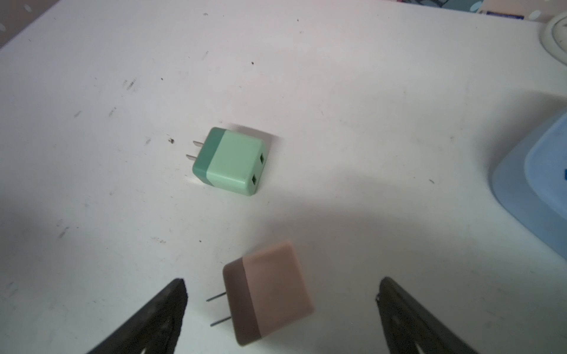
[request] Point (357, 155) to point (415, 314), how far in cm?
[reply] 11.9 centimetres
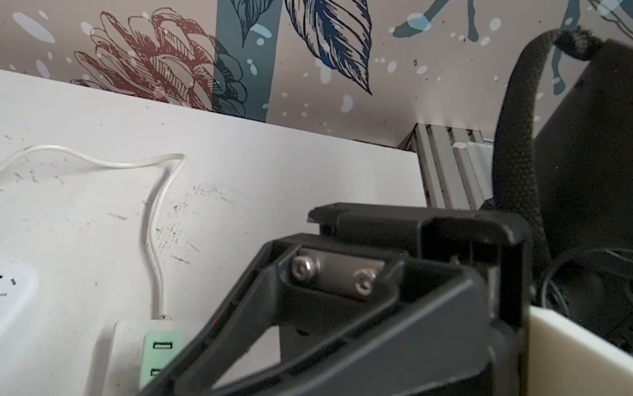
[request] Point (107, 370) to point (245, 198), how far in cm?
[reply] 24.6 centimetres
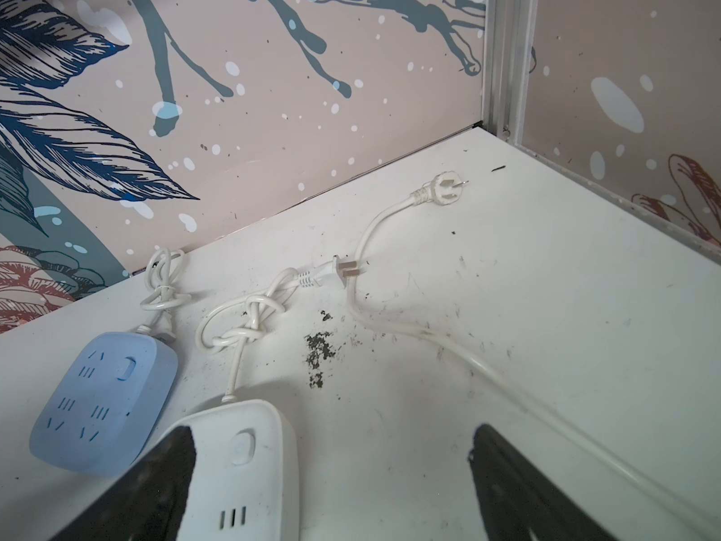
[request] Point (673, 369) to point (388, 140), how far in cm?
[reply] 35.9 centimetres
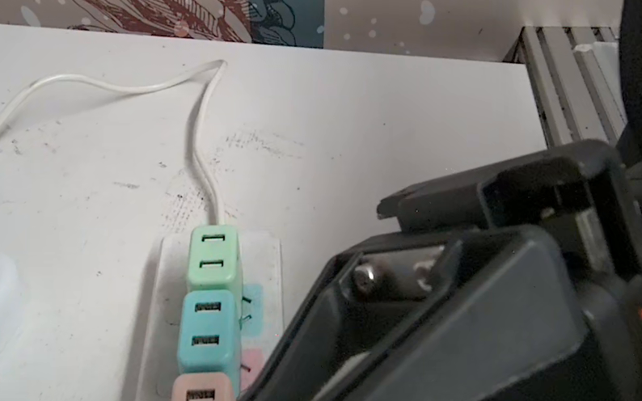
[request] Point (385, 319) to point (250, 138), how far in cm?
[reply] 36.2 centimetres
